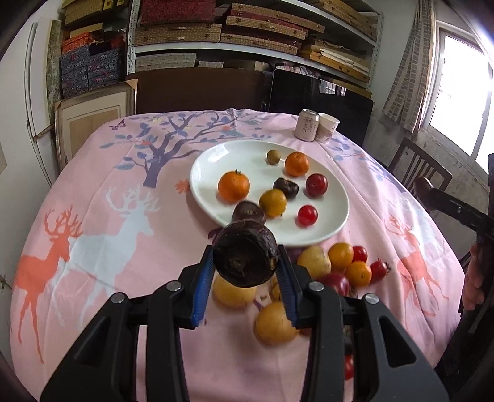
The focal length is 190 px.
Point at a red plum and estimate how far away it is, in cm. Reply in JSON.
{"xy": [316, 185], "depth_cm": 29.7}
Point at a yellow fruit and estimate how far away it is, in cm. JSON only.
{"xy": [272, 202], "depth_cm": 24.8}
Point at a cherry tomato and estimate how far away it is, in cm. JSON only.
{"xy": [307, 215], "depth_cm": 24.9}
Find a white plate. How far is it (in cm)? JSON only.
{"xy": [216, 154], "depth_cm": 33.3}
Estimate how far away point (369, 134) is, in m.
1.414
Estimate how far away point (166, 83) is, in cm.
92.8
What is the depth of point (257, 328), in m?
0.146
